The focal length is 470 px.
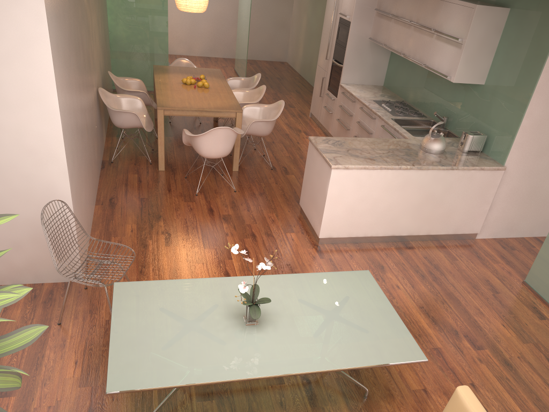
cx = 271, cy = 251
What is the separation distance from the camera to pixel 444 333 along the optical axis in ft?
13.0

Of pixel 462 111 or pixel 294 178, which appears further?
pixel 294 178

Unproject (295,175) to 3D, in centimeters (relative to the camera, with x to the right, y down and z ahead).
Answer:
(33, -102, 634)

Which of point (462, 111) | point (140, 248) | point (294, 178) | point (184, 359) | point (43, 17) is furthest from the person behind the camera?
point (294, 178)

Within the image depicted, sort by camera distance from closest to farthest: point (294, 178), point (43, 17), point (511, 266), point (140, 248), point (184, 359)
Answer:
point (184, 359) → point (43, 17) → point (140, 248) → point (511, 266) → point (294, 178)

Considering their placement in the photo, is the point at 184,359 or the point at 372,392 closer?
the point at 184,359

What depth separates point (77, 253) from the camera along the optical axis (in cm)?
358

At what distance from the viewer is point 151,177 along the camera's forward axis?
229 inches

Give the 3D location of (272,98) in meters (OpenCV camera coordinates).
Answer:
(0.02, -3.02, 9.33)

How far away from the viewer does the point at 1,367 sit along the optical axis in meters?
1.23

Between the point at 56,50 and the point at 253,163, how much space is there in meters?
3.55

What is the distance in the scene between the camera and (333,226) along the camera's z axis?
4.83 m

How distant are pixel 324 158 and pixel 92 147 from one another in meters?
2.49

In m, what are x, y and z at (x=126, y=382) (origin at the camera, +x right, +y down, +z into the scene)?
(-0.77, 0.69, 2.50)

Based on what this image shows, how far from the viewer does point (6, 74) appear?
3041 millimetres

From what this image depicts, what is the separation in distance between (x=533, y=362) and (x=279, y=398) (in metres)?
2.12

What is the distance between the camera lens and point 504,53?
485cm

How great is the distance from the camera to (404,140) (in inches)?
207

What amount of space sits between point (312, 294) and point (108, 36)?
681cm

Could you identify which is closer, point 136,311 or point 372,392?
point 136,311

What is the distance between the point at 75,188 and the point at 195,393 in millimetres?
1908

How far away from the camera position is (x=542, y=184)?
17.0 ft

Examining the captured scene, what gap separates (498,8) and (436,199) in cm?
197
